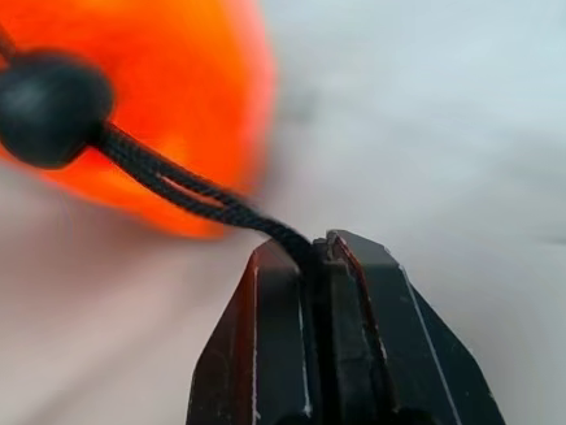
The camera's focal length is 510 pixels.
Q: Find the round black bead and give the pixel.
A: (49, 108)
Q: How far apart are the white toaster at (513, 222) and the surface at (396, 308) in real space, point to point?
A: I can't tell, because I don't see any white toaster.
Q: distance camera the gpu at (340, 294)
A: I can't spot any gpu.
